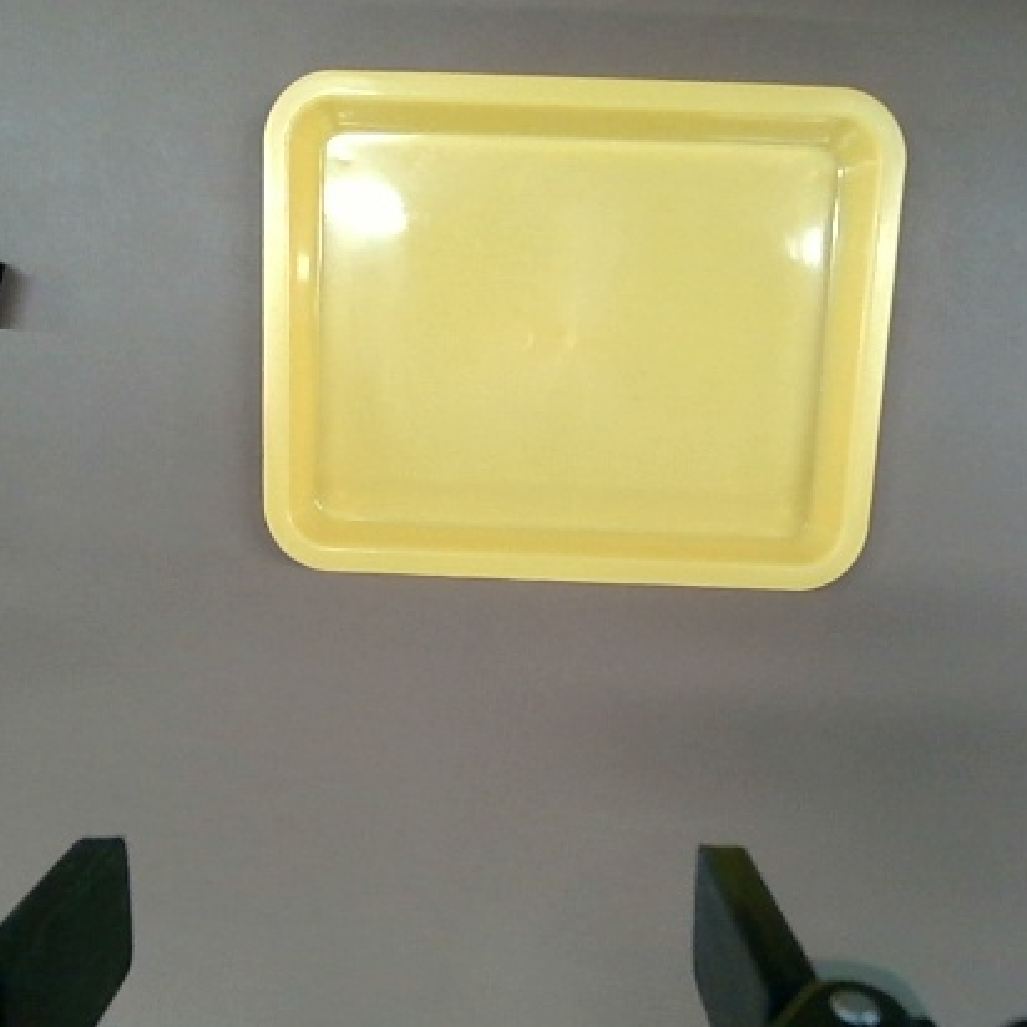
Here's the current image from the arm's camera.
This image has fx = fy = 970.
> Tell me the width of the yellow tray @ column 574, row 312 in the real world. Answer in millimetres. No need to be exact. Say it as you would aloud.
three hundred thirty-four millimetres
